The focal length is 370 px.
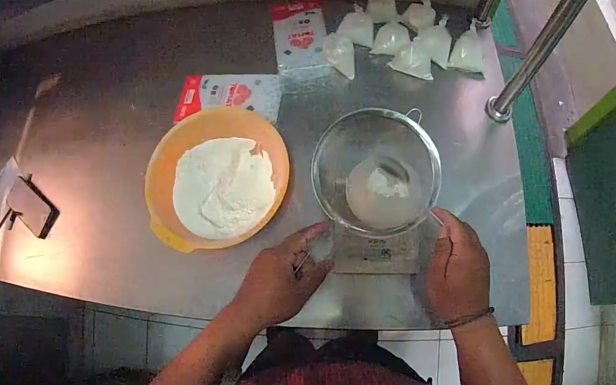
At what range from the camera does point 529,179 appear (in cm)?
137.2

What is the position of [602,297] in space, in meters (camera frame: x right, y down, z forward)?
(1.210, 0.425, 1.132)

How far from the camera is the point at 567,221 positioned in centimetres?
129.5

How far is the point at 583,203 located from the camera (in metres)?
1.251

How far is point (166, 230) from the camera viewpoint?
517 mm

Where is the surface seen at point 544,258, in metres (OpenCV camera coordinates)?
(0.943, 0.258, 1.258)

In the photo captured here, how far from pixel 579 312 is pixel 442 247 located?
4.176 feet

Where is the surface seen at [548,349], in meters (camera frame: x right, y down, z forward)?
(0.965, 0.631, 1.171)

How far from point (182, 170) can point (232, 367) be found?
0.355 m

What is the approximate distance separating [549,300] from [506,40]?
50.55 inches

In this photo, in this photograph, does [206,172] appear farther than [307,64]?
No

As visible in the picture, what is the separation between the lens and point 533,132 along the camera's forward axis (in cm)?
143.5

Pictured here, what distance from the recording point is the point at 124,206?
68.6cm

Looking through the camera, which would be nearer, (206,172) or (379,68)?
(206,172)

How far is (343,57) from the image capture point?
0.667m

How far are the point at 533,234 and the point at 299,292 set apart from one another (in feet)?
4.101

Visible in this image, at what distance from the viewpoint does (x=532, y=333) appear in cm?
118.2

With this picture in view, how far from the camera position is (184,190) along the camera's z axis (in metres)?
0.590

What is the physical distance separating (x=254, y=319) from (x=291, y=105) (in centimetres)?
42.0

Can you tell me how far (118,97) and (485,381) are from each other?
2.773ft
